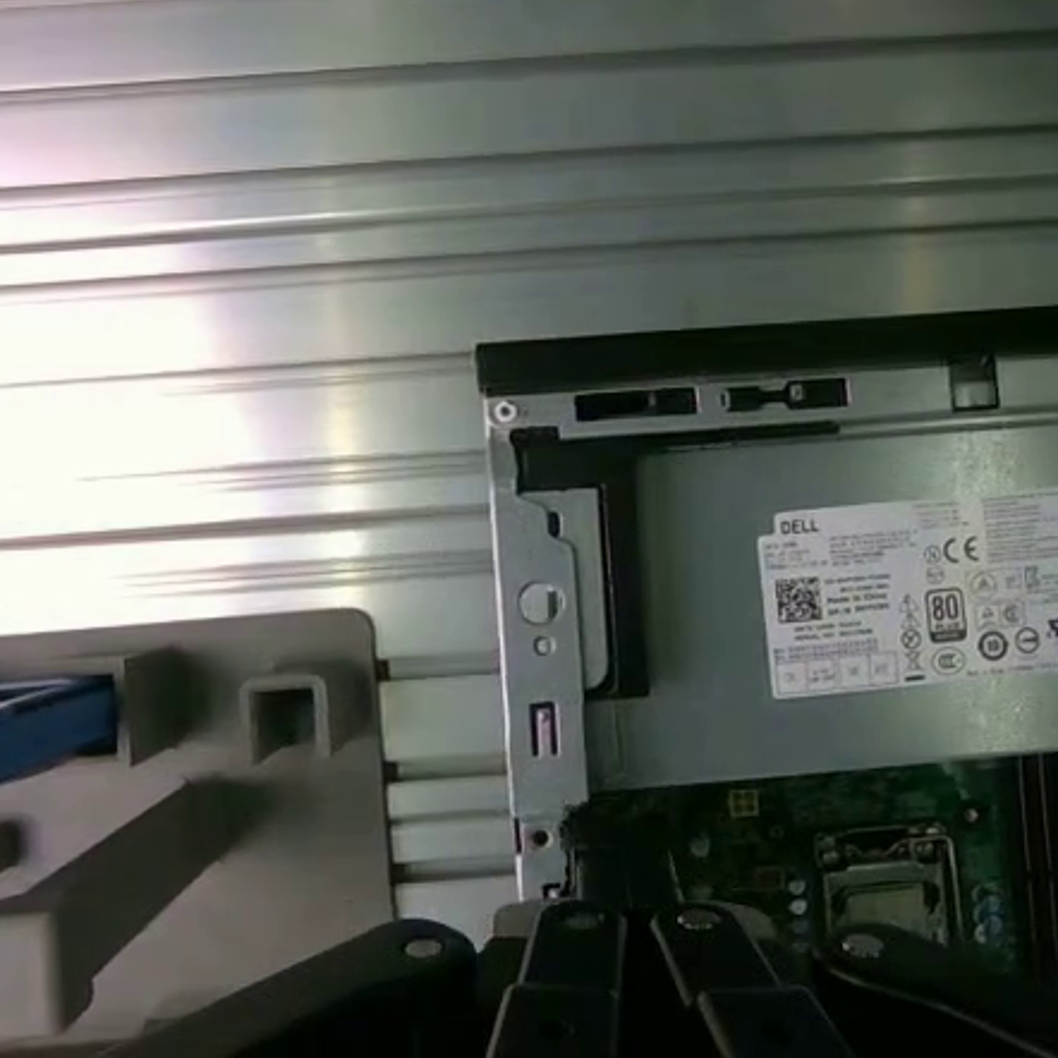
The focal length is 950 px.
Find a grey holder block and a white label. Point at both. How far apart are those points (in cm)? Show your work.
Grey holder block: pixel (25, 956), depth: about 22.2 cm
White label: pixel (939, 590), depth: about 21.7 cm
Gap in the image plane: about 23.2 cm
Depth gap = 22.2 - 21.7 = 0.5 cm
Total distance = sqrt(gap in the image plane^2 + depth gap^2) = sqrt(23.2^2 + 0.5^2) = 23.2 cm
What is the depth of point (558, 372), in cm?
20.8
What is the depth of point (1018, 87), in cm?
38.4
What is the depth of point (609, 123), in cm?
38.1
